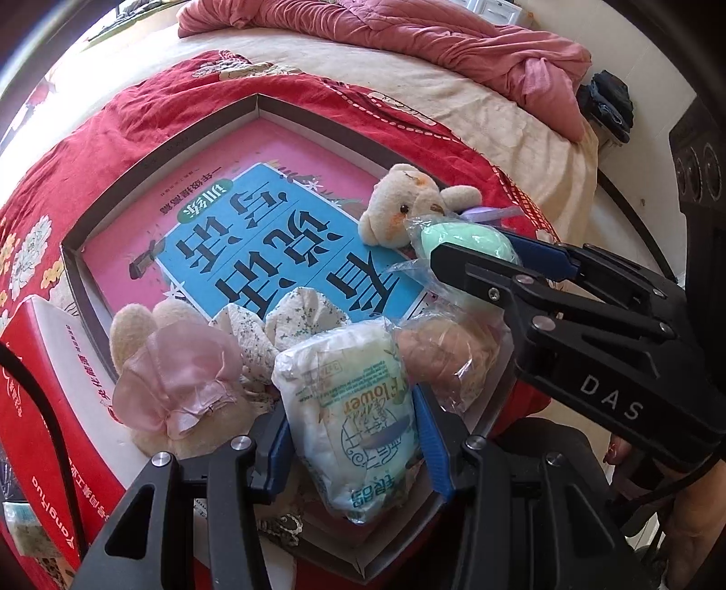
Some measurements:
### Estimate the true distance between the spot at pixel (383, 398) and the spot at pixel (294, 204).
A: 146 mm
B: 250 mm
A: 146 mm

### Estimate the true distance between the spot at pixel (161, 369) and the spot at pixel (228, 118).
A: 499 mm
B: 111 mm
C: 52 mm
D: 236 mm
D: 236 mm

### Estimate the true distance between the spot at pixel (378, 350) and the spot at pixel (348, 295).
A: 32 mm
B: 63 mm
B: 63 mm

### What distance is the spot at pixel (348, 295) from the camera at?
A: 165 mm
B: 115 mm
A: 165 mm

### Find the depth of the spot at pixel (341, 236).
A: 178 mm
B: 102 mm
A: 178 mm

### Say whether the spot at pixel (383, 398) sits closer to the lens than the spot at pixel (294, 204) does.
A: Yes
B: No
A: Yes

